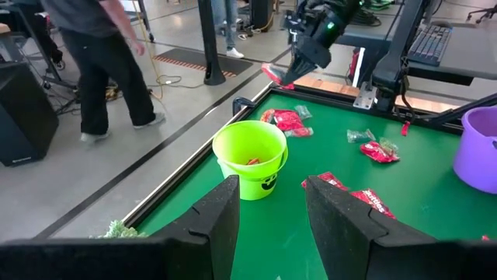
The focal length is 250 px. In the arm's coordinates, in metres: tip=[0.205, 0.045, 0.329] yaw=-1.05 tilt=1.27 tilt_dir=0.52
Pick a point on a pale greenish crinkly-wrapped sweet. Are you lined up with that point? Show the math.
Pale greenish crinkly-wrapped sweet: at (116, 228)
Going straight down, the gripper lands: below the image
Offset right in the image ~ -0.191 m
Offset up in the image ~ 0.123 m
Image right, in the arm's axes = (cos(yaw), sin(yaw)) = (cos(-1.05), sin(-1.05)) = (0.498, -0.867)
Image up, in the arm's axes = (-sin(yaw), cos(yaw)) = (0.867, 0.498)
Move = offset right * image right + offset up * image up = -0.191 * (0.498, -0.867) + 0.123 * (0.867, 0.498) = (0.012, 0.227) m
Target = tip + move = (0.205, 0.045) + (0.012, 0.227) = (0.217, 0.272) m
Length of the move = sqrt(0.012**2 + 0.227**2) = 0.227 m
Lined up (within 0.02 m)? 0.227 >= 0.02, so no
